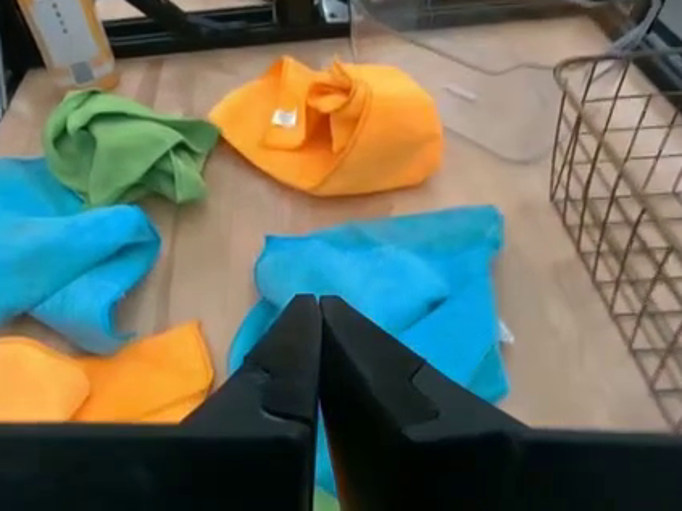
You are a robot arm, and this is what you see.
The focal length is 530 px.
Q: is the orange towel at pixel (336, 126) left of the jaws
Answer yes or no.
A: No.
